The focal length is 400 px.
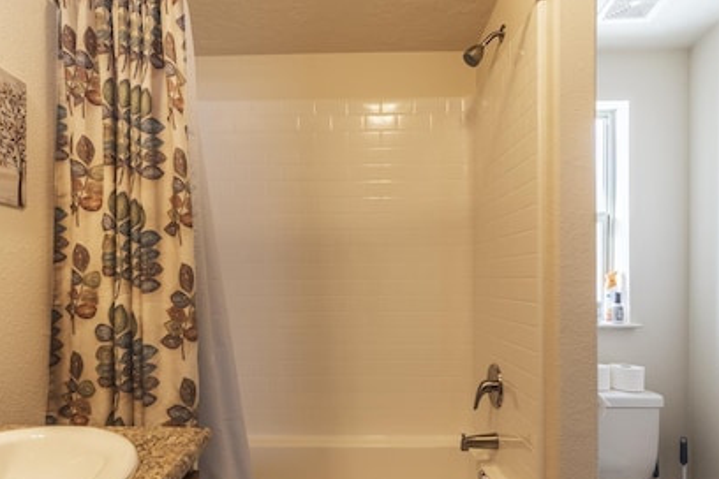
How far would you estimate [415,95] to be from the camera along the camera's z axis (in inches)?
78.5

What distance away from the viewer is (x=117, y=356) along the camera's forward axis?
1.03 metres

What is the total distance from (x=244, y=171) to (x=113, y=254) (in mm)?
916

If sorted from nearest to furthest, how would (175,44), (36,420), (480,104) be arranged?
(36,420) < (175,44) < (480,104)

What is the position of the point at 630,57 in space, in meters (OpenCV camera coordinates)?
(1.29, -0.85, 2.16)

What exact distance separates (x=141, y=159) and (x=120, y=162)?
2.5 inches

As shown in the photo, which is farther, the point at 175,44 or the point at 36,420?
the point at 175,44

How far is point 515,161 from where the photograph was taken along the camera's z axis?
1.40 metres

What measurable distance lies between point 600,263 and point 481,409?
3.42ft

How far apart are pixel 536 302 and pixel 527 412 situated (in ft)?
1.11

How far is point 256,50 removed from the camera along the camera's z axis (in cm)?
194

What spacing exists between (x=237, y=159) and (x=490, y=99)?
113 centimetres

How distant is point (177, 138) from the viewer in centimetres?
114

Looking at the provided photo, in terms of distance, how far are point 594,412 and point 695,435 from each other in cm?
139

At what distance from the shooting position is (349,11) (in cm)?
171

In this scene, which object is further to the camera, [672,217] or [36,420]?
[672,217]

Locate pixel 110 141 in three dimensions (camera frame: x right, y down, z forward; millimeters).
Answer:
(-706, -266, 1127)

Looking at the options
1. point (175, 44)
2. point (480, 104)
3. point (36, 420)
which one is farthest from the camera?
point (480, 104)

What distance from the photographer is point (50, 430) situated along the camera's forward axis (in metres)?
0.70

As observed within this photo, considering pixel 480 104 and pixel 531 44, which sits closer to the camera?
pixel 531 44

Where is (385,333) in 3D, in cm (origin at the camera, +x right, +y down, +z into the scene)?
(11, 46, 185)

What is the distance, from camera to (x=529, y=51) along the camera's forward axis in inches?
51.7

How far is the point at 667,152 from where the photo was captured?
6.87ft
